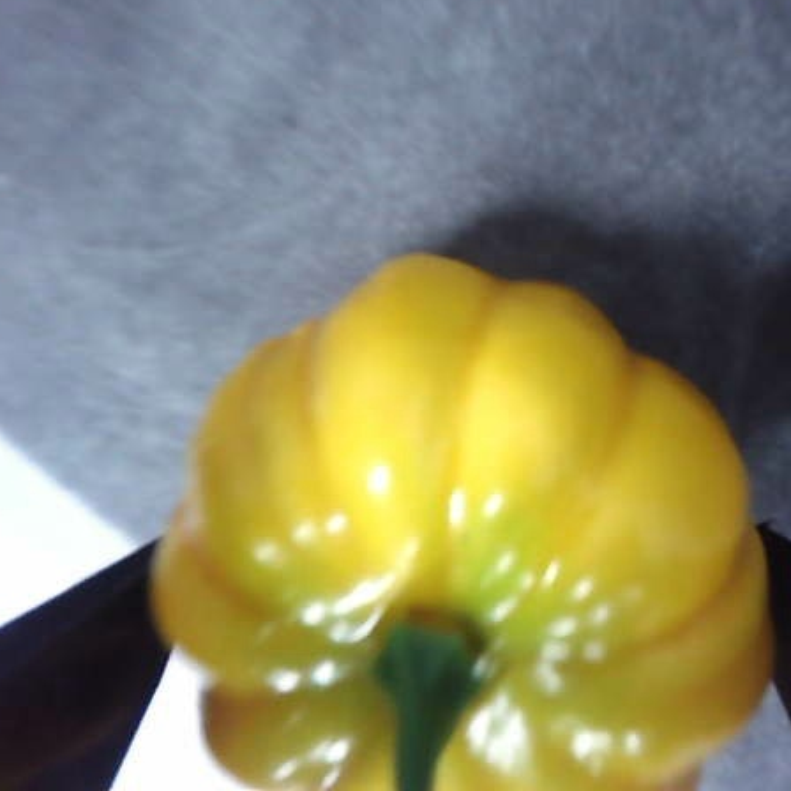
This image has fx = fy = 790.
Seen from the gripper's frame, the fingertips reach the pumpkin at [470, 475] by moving 1 millimetre to the left, 32 millimetres up and 33 millimetres back.
